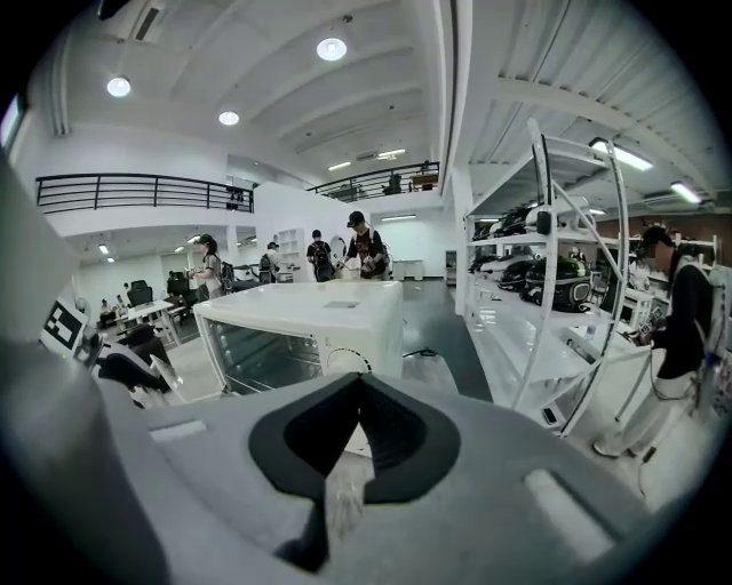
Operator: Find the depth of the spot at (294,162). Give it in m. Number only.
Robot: 5.587
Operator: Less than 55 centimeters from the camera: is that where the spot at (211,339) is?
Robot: Yes
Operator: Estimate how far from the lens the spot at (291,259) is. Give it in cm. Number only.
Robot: 443.1
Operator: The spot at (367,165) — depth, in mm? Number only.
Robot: 5658
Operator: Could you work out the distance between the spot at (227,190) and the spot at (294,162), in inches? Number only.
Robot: 113.2
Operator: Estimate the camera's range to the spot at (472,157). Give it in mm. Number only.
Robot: 2159
